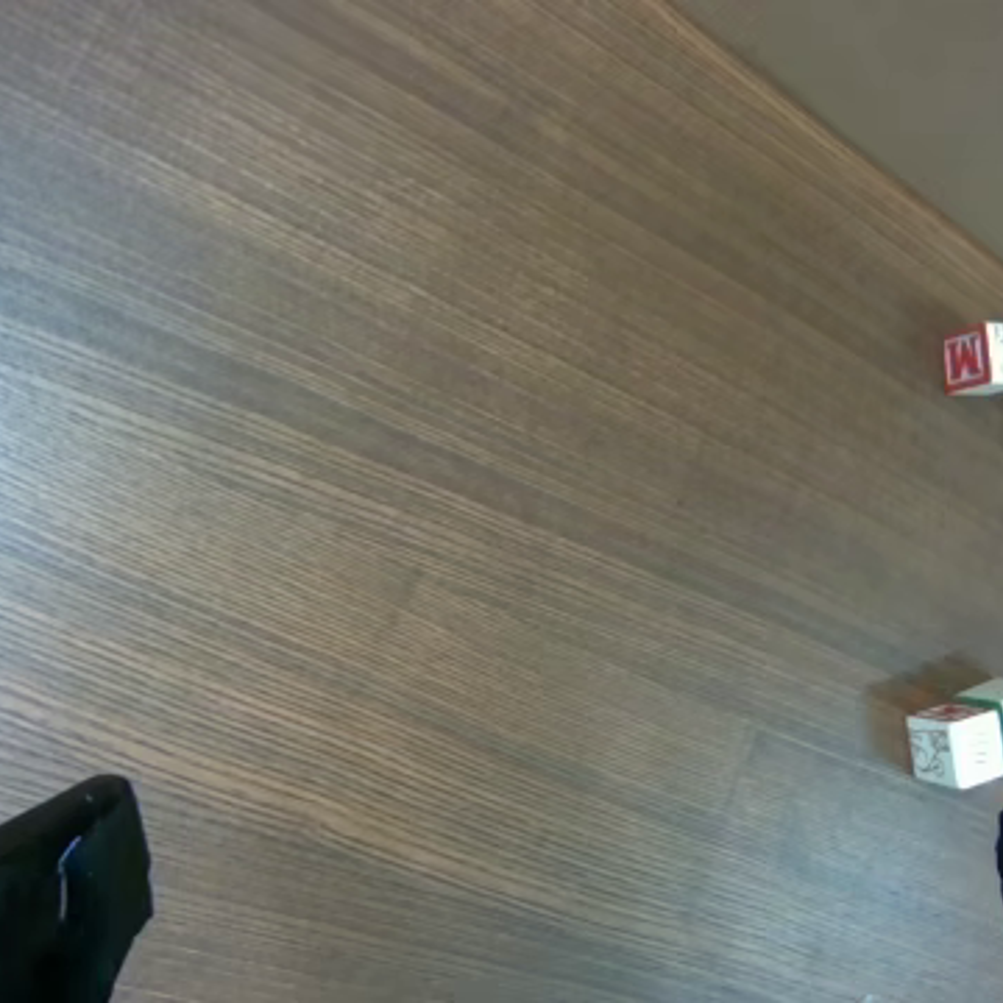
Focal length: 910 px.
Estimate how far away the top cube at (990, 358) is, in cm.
43.6
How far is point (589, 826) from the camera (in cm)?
35.7
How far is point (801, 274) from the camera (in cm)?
42.9
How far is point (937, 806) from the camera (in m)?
0.433
